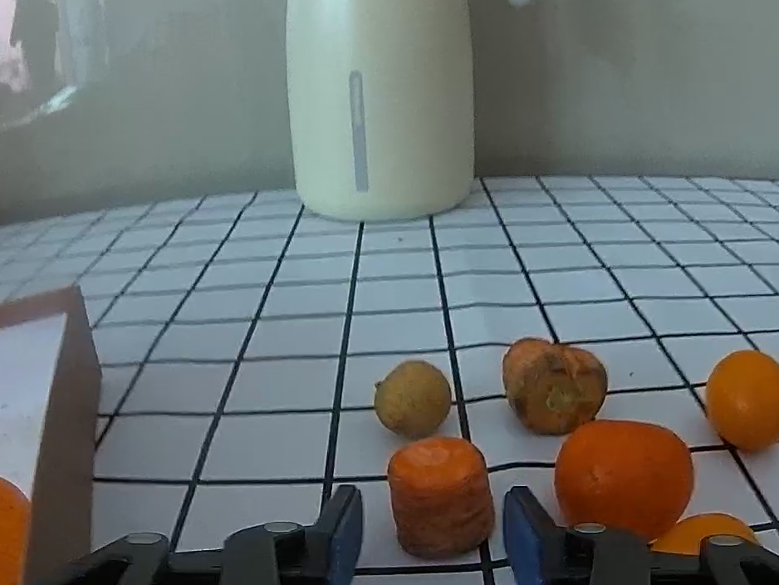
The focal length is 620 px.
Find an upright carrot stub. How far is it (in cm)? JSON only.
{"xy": [439, 501], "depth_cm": 15.9}
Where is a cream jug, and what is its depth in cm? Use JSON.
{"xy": [381, 52], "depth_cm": 36.3}
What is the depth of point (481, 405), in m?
0.24
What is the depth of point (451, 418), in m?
0.23
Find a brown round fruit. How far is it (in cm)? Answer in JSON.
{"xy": [412, 397], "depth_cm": 20.9}
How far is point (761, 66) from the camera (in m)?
0.50
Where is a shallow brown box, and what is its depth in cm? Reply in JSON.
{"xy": [70, 410], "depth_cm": 18.6}
